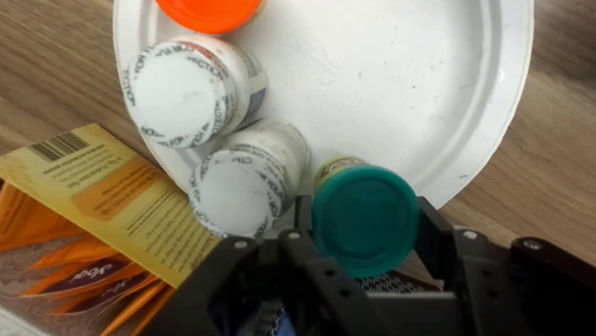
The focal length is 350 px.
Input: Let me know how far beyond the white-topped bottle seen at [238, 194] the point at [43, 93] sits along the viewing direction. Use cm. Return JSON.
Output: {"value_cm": 8}
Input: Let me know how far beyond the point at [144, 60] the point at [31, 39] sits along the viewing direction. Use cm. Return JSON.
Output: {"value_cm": 8}
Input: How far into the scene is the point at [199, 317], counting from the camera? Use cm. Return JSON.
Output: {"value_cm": 9}
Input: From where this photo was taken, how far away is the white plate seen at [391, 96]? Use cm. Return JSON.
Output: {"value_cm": 20}
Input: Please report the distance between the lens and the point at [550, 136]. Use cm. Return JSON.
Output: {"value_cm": 21}
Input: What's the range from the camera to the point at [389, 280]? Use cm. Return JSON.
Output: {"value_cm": 22}
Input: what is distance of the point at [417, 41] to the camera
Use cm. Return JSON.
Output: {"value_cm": 19}
